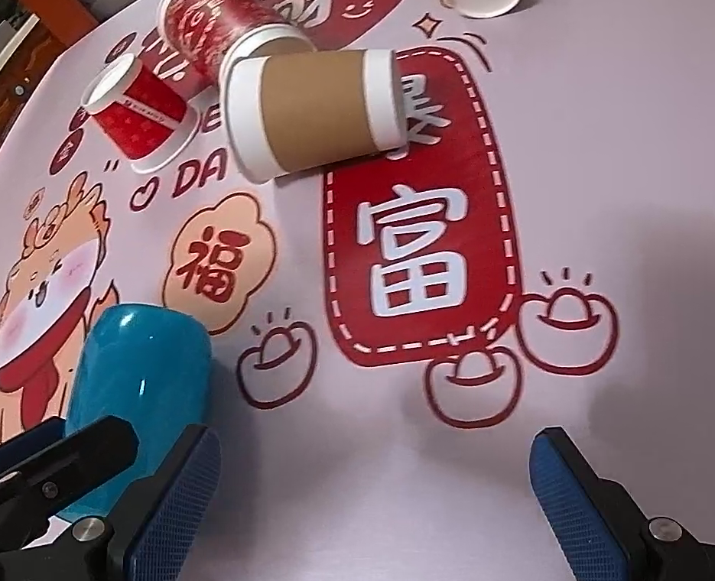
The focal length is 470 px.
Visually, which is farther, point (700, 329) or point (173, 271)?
point (173, 271)

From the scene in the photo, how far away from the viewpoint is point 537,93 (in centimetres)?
23.3

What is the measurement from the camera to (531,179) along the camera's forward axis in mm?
212

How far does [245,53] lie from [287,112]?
0.222ft

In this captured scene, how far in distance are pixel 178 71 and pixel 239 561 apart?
42.5cm

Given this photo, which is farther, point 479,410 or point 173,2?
point 173,2

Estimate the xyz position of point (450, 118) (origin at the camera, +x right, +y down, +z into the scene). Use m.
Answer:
(0.051, -0.097, 0.246)

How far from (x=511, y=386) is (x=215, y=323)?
0.155 metres

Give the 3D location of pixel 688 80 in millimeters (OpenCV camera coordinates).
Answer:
(190, -125, 202)

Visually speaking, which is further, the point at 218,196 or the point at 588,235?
the point at 218,196

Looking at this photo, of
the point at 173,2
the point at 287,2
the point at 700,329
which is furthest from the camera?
the point at 287,2

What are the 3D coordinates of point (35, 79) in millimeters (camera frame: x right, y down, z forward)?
(-1260, -838, 1380)

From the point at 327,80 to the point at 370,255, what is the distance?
3.47 inches

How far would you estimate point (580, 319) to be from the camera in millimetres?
176

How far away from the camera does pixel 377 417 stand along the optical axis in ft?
0.625

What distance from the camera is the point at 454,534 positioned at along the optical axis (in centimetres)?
15.9

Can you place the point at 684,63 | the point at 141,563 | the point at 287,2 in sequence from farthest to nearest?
the point at 287,2
the point at 684,63
the point at 141,563

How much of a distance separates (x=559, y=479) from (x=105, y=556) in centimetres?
10.0

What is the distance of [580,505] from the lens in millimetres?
84

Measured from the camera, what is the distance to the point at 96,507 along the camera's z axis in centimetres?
15.2

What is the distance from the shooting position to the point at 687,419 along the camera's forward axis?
0.143 meters

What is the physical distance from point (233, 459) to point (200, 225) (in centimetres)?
14.8

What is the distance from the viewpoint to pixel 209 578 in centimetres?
18.4
